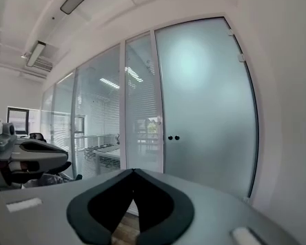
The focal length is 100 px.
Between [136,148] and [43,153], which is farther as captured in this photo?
[136,148]

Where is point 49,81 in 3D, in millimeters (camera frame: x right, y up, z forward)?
(-2764, 1129, 1882)

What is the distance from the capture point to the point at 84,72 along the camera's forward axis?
1.322 metres

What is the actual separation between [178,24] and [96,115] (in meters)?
1.457

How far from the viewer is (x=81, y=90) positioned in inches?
52.25

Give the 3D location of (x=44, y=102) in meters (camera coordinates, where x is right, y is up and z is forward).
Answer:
(-2.993, 0.540, 1.940)

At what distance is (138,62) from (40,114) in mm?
3310

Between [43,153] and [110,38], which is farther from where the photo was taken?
[110,38]

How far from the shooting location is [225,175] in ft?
2.472

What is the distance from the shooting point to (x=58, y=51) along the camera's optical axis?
1.845 meters

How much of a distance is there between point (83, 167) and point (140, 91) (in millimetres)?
1378

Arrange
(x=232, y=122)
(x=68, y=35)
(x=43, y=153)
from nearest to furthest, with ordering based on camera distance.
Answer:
(x=43, y=153) < (x=232, y=122) < (x=68, y=35)

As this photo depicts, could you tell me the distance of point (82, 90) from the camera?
51.77 inches

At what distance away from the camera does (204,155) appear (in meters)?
0.823

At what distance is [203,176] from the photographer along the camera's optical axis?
0.817 m

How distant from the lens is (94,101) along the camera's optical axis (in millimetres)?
1217

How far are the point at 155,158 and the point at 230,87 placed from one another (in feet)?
2.909

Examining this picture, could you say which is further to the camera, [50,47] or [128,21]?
[50,47]

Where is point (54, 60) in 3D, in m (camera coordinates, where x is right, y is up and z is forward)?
(-2.736, 1.787, 1.881)

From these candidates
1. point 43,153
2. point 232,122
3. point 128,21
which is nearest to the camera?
point 43,153

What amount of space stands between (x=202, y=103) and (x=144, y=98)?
0.524 metres

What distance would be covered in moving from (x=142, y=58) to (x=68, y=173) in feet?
7.293

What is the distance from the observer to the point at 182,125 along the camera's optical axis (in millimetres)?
895
